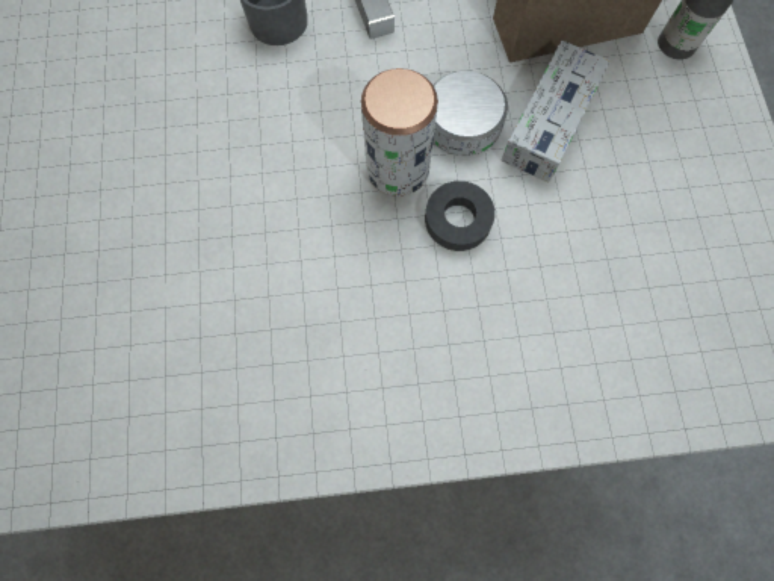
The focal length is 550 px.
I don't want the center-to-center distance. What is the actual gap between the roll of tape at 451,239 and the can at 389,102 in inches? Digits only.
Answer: 0.7
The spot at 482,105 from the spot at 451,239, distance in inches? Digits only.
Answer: 5.8
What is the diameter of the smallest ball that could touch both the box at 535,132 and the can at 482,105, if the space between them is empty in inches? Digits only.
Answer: 0.5
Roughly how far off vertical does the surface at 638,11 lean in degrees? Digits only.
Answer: 0
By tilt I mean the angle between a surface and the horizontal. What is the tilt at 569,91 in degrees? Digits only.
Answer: 0
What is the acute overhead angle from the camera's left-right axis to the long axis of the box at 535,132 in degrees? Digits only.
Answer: 62
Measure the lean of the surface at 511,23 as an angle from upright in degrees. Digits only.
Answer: 0
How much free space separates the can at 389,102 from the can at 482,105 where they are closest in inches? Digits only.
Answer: 0.6
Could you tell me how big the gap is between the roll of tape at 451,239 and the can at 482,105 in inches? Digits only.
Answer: 1.5
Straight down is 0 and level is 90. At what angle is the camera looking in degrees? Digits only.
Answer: 16
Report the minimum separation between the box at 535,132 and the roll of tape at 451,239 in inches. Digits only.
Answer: 1.9
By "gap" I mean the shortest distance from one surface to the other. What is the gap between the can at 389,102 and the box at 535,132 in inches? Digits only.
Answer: 3.0
